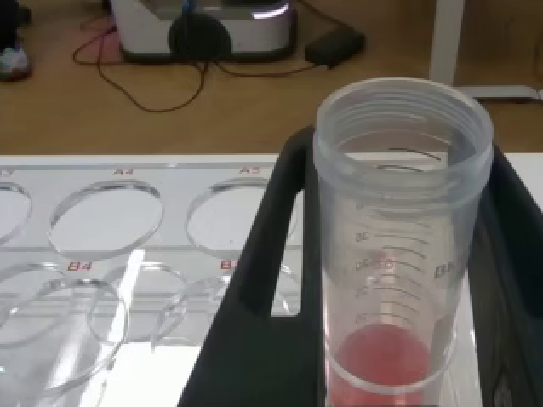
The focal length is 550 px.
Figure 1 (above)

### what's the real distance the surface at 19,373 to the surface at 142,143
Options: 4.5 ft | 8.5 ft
4.5 ft

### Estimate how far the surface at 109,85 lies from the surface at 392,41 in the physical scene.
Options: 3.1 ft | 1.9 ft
3.1 ft

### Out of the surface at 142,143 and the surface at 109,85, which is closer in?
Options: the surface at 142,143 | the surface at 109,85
the surface at 142,143

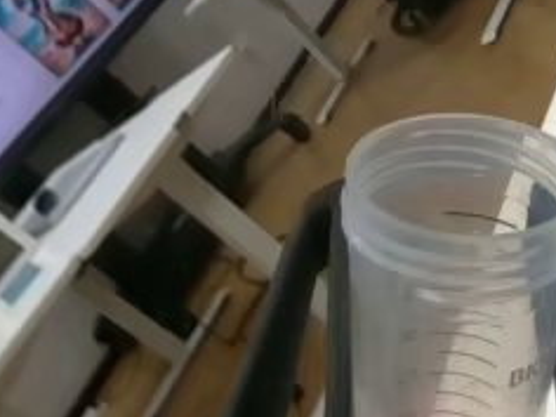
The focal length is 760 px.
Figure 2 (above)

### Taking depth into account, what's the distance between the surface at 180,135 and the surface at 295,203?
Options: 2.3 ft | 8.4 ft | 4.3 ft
4.3 ft

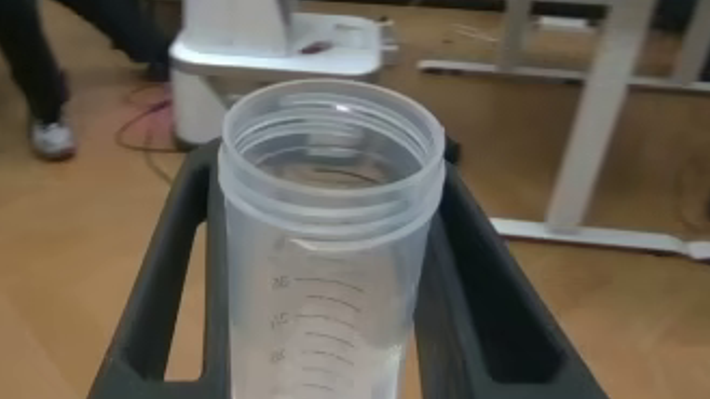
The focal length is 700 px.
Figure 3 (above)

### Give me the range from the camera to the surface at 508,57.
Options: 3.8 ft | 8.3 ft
8.3 ft

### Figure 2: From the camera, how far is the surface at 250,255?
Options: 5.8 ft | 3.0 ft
5.8 ft

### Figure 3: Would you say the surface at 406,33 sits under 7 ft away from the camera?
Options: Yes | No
No

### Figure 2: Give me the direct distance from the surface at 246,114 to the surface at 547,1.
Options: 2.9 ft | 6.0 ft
6.0 ft

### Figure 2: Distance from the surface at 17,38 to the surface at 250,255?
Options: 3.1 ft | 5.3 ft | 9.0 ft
5.3 ft

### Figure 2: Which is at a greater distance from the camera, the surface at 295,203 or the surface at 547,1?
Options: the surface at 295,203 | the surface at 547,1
the surface at 295,203

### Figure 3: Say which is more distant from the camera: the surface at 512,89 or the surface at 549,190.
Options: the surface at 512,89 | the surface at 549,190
the surface at 512,89

